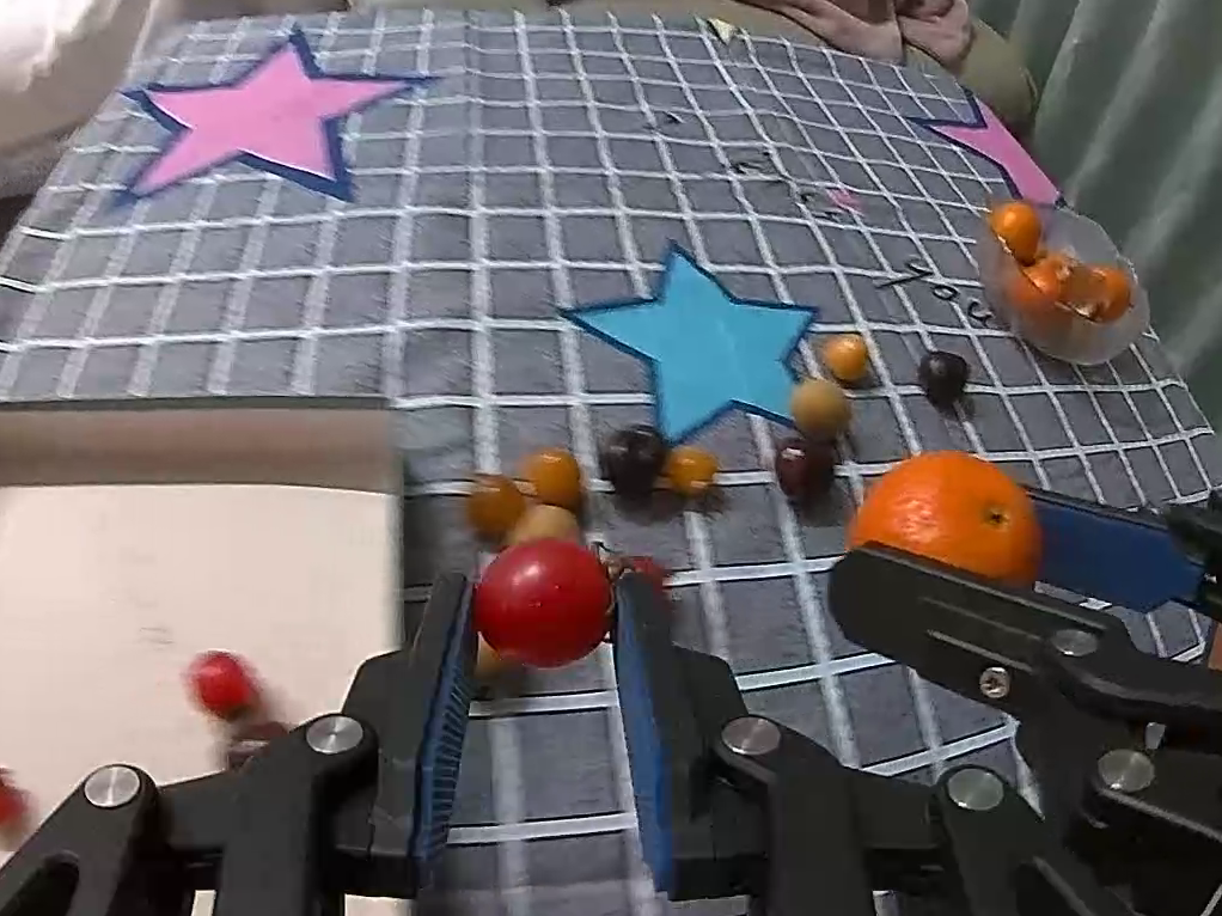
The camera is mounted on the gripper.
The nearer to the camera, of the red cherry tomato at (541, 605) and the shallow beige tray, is the red cherry tomato.
